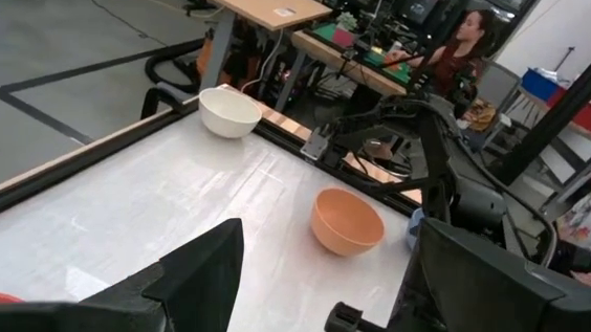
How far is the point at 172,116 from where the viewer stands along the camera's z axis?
0.826 m

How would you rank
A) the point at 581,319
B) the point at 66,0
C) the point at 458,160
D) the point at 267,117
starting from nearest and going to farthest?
the point at 581,319 → the point at 458,160 → the point at 267,117 → the point at 66,0

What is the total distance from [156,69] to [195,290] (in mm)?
3201

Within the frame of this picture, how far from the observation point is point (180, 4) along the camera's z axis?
453.8cm

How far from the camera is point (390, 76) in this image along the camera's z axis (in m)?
2.250

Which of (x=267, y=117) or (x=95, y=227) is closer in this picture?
(x=95, y=227)

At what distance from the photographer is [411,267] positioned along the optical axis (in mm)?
368

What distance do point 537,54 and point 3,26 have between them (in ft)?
17.363

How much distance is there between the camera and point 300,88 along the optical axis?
3074 millimetres

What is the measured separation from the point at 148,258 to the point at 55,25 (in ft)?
10.339

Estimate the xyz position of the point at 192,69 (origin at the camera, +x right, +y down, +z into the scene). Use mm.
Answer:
(-936, -871, 3101)

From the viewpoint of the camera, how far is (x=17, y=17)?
2.651 metres

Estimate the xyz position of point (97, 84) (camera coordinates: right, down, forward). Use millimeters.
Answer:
(-1368, -564, 2362)

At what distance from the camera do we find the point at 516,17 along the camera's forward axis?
402.8 centimetres

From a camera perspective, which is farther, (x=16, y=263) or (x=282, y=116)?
(x=282, y=116)

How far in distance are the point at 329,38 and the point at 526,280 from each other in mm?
2676

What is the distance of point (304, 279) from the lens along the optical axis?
23.03 inches

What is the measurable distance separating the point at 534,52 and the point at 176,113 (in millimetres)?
4727

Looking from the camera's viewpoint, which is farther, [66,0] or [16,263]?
[66,0]

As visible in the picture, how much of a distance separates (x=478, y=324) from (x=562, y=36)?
16.937ft

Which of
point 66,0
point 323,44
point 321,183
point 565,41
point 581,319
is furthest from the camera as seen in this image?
point 565,41

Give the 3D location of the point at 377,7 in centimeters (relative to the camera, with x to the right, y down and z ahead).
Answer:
(73.8, -142.2, 307.3)

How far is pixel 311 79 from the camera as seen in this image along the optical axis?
3324 mm
